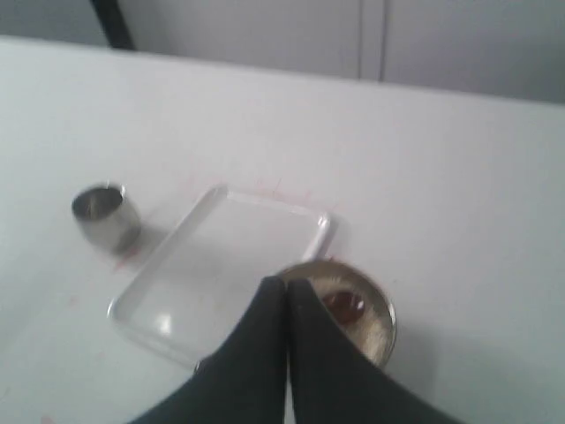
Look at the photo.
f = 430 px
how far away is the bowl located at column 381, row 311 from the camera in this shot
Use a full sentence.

The camera depth at the bowl located at column 381, row 311 is 17.5 in.

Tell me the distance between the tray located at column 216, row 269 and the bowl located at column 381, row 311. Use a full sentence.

A string stretched from the tray located at column 216, row 269 to the bowl located at column 381, row 311 would measure 8.6 in.

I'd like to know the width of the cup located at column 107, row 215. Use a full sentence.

A gripper closing on the cup located at column 107, row 215 needs an opening of about 3.0 in.

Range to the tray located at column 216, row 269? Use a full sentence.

The camera is separated from the tray located at column 216, row 269 by 22.1 in.

